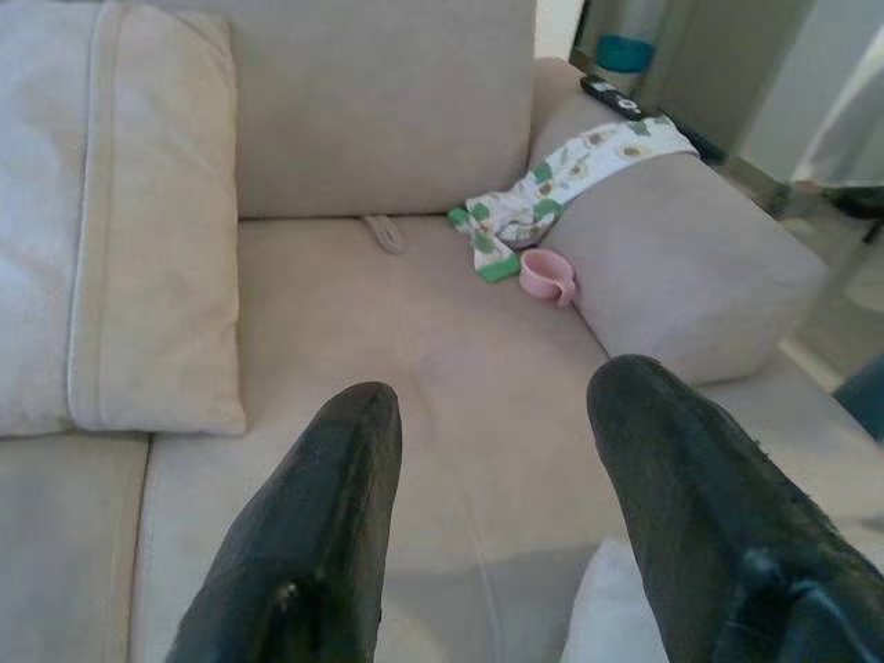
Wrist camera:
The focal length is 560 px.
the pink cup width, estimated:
8.2 cm.
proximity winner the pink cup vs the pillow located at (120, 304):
The pillow.
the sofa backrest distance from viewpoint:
84.2 cm.
